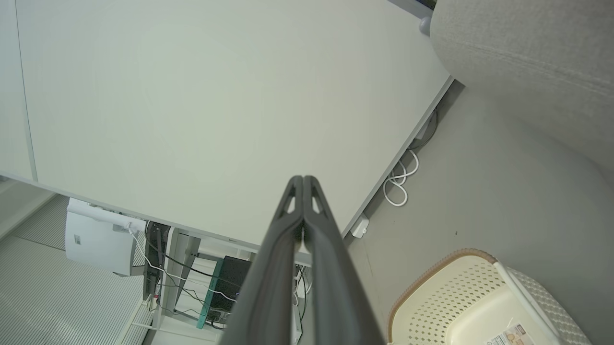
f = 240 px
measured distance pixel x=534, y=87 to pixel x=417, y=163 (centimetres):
62.3
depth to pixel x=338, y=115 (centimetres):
71.9
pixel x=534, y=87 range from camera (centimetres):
20.1
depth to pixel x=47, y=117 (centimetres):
68.9
